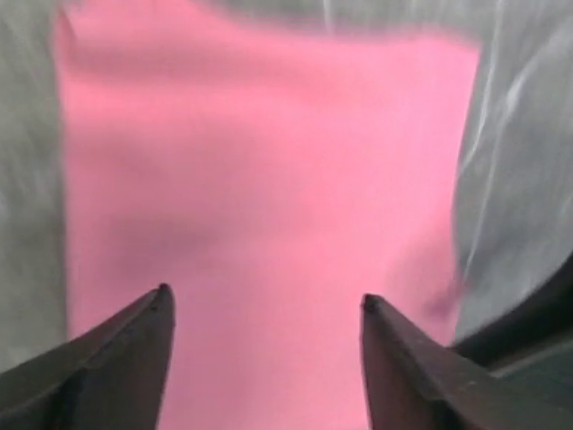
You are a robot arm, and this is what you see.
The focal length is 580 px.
Query: Along the gripper's pointing direction, would the pink cloth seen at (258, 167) lie beyond a 300 millimetres advance?
Result: no
